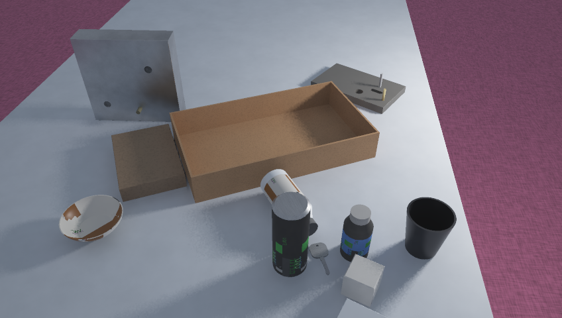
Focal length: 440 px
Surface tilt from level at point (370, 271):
0 degrees
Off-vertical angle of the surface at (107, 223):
90 degrees
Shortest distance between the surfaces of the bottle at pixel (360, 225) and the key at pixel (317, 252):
1.9 centimeters
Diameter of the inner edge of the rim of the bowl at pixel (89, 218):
9.6 centimeters
